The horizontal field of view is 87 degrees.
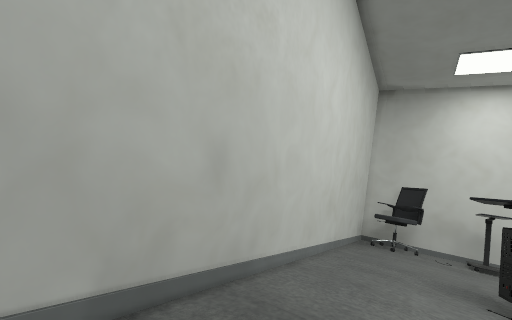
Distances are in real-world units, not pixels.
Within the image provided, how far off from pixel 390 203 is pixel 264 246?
361.9 cm

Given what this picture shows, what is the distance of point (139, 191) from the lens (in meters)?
0.84

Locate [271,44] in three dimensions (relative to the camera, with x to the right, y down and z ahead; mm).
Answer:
(84, -629, 1461)

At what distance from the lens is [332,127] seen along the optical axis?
8.495ft

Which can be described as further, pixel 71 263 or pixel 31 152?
pixel 71 263

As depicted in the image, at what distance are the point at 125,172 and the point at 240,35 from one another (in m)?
0.80

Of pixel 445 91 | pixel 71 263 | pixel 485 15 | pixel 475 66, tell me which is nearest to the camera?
pixel 71 263

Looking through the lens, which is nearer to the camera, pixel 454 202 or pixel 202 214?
pixel 202 214

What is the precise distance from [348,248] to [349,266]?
1.12m

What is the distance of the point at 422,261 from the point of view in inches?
127.77

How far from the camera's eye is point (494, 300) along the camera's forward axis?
189.7cm

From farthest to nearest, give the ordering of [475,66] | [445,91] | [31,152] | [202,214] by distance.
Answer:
[445,91], [475,66], [202,214], [31,152]

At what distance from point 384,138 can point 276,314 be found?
14.418 ft

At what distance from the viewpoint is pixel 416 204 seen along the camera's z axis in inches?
159.98

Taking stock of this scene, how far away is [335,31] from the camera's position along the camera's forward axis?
241.1 cm

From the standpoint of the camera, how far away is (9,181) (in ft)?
1.87

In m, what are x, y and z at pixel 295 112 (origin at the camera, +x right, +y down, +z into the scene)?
(0.267, -0.321, 1.812)

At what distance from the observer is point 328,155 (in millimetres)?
2556

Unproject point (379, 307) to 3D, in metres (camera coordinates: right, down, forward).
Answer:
(0.606, 0.724, 1.317)

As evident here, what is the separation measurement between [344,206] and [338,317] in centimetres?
235.1

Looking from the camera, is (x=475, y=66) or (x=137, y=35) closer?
(x=137, y=35)

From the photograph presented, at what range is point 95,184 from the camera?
0.72 metres

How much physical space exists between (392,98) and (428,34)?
5.324 feet
